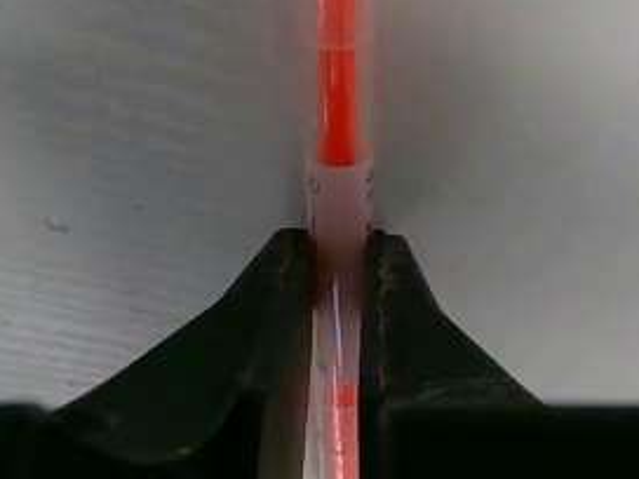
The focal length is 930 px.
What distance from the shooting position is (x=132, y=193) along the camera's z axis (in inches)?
5.80

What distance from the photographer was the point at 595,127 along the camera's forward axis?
142 mm

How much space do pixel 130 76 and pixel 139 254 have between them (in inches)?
1.41

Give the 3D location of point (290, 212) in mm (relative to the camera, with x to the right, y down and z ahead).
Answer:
(-5, -5, 152)

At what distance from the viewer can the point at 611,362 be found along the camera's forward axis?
0.599 feet

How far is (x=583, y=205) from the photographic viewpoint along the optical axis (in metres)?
0.153

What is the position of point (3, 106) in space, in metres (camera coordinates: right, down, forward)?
(-0.046, -0.019, 0.135)

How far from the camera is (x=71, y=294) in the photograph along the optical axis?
0.163 meters

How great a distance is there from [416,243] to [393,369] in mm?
70

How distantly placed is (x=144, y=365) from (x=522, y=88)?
72mm

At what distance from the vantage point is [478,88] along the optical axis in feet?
0.444

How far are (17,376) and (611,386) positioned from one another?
4.58 inches

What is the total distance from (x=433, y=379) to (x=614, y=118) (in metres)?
0.071

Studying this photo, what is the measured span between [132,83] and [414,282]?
5.0 centimetres

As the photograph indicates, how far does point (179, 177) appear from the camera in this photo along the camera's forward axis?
0.477ft

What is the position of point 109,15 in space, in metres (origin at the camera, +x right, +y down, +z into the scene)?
(-0.029, -0.031, 0.125)

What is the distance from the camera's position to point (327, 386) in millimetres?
166

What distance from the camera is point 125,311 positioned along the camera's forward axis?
6.56 inches
